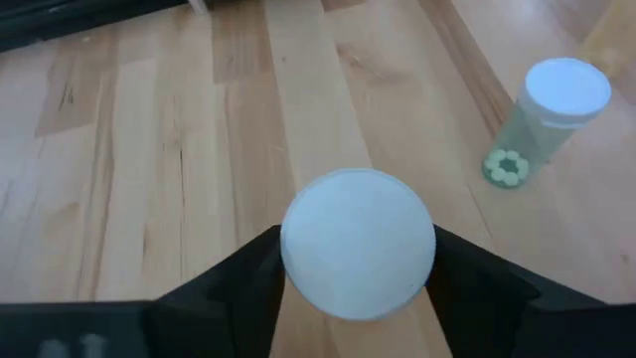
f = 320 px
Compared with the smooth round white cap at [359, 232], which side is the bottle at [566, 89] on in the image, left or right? right
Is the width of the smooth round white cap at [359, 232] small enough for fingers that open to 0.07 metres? yes
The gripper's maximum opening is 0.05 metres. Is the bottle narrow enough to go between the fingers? yes
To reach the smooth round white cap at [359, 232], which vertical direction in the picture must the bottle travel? down
